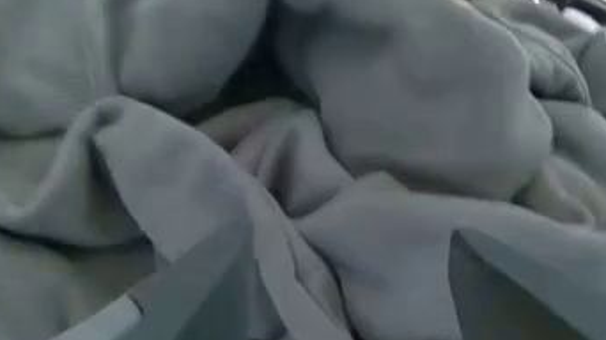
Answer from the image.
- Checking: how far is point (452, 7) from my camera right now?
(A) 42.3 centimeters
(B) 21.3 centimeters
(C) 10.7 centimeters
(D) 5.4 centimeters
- (B) 21.3 centimeters
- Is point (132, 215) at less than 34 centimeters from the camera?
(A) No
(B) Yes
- (B) Yes
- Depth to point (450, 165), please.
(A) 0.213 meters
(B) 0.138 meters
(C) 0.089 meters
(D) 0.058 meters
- (A) 0.213 meters
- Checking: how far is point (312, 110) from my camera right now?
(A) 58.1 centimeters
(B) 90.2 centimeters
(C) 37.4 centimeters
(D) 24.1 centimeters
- (D) 24.1 centimeters
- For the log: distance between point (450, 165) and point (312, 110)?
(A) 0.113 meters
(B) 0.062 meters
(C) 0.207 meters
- (B) 0.062 meters
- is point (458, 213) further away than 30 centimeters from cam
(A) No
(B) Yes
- (A) No
